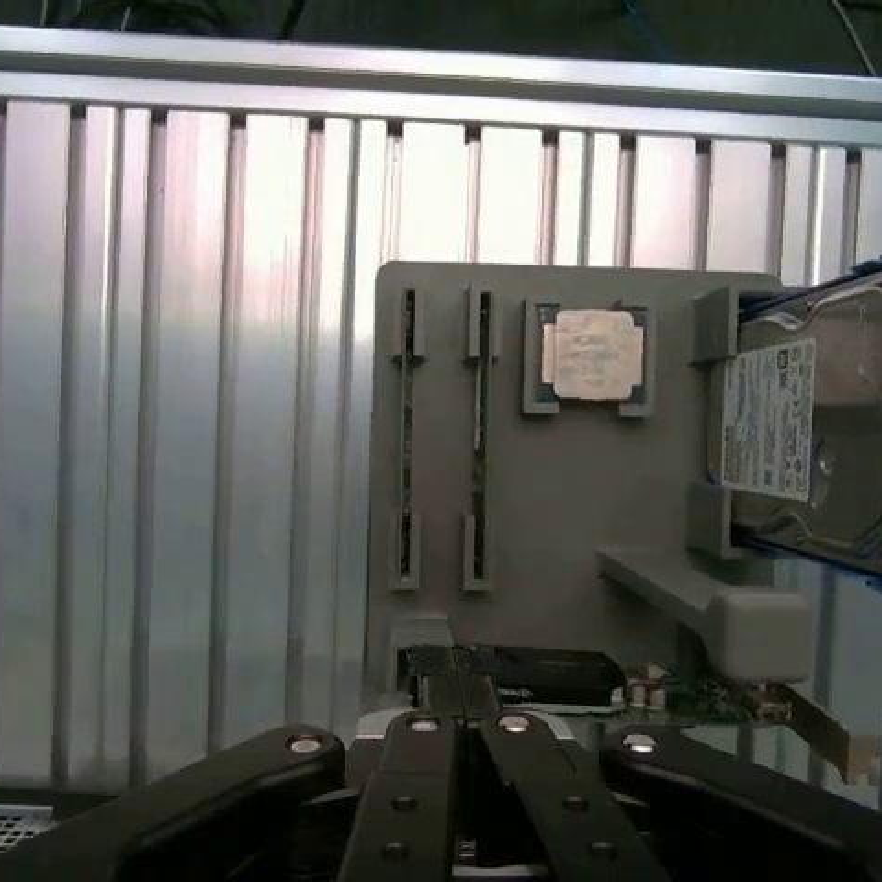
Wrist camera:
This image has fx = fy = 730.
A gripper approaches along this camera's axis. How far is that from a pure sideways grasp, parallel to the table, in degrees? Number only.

86

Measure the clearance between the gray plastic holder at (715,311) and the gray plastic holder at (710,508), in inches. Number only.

2.2

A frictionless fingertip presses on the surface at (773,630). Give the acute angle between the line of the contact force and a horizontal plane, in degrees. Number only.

88

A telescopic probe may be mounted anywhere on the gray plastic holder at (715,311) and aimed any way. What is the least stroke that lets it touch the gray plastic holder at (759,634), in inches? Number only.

3.5

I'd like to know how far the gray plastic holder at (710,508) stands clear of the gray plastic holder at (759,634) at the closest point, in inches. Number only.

0.5

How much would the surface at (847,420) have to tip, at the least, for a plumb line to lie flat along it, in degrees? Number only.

2

